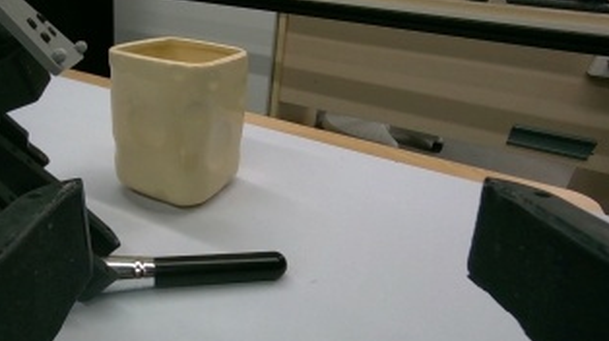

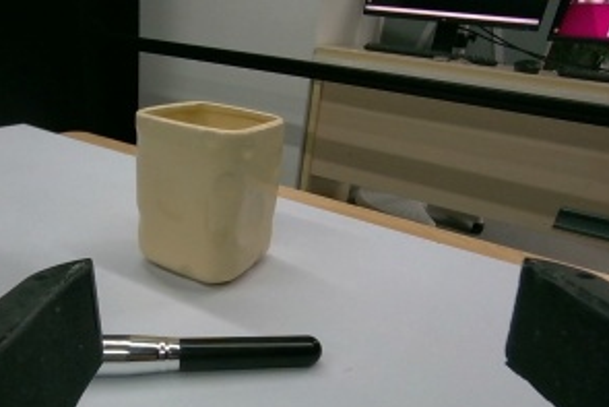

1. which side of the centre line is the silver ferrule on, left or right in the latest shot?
left
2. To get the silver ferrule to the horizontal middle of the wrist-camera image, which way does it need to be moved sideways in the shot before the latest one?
right
